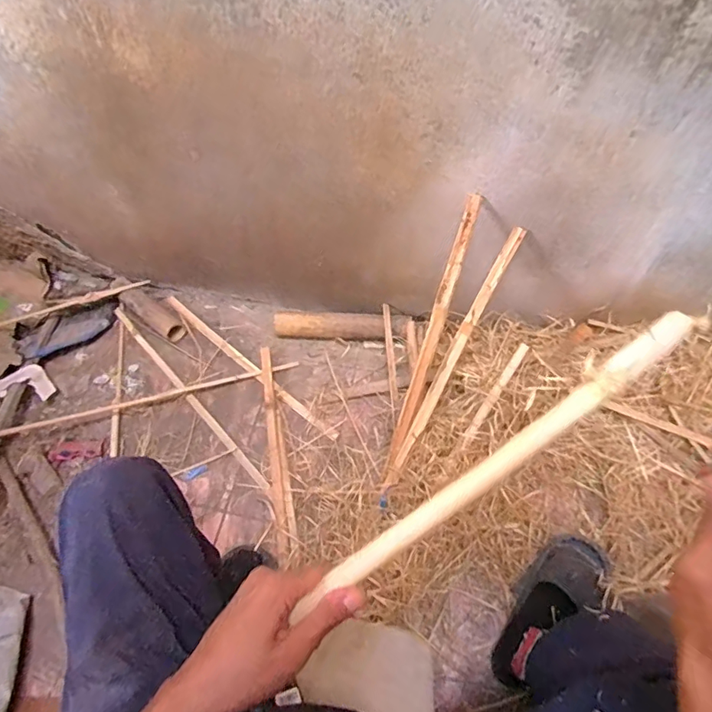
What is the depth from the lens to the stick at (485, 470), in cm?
35.4
